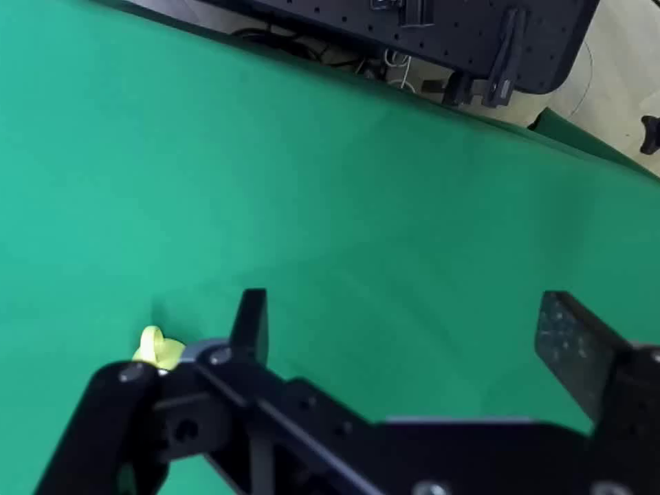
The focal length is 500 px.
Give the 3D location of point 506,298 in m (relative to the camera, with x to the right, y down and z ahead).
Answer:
(0.249, 0.073, 0.724)

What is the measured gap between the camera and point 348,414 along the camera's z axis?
89 mm

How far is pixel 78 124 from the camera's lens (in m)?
0.565

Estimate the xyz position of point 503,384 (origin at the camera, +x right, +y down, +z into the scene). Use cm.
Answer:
(26.4, 20.9, 77.9)

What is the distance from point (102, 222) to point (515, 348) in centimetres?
60.0

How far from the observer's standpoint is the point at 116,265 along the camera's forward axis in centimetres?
62.6

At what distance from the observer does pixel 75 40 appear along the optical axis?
53.6cm

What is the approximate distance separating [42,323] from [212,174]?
298mm

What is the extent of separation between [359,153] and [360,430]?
0.557m

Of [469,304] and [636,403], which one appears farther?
[469,304]

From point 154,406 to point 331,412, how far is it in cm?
3.9

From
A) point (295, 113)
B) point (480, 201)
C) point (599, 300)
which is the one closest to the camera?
point (295, 113)

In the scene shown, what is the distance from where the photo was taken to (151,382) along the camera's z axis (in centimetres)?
10.3

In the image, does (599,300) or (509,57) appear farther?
(599,300)

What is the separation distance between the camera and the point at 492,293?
0.717 meters

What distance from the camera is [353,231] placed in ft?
2.150

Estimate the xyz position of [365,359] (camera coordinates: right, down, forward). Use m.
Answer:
(0.050, 0.162, 0.728)

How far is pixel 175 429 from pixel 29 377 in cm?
67.8

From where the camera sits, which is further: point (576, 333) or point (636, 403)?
point (576, 333)

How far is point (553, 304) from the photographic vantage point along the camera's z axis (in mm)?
154

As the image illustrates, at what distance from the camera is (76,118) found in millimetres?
562

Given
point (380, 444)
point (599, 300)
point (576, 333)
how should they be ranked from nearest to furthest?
point (380, 444)
point (576, 333)
point (599, 300)

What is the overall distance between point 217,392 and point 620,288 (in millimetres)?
777
